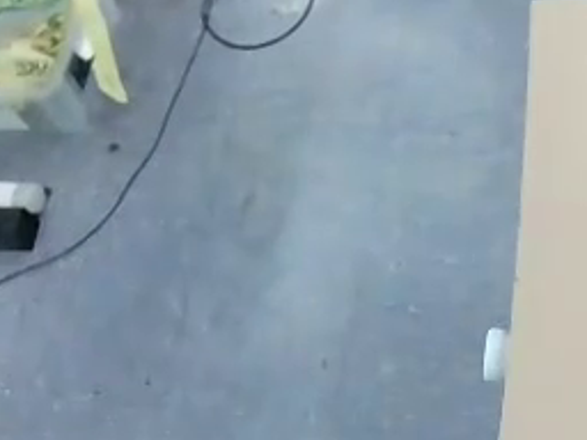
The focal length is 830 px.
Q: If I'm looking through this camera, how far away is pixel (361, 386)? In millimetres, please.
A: 1372 mm.
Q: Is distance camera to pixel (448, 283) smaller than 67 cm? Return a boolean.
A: False
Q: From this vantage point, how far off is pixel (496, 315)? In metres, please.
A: 1.37 m.
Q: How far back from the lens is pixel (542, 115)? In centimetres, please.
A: 46 cm.
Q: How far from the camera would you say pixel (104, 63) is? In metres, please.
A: 1.74 m.
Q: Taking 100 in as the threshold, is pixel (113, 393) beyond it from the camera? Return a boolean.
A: False
